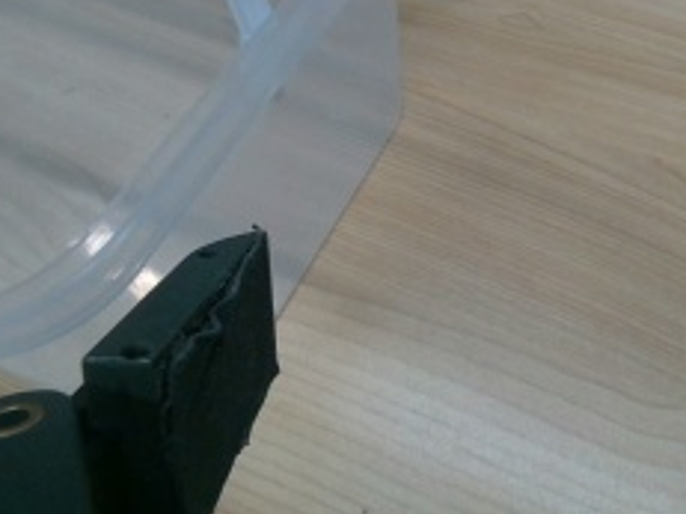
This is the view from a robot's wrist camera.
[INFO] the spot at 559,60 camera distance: 11 in
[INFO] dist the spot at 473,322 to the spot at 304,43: 4 in
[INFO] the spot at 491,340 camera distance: 9 in
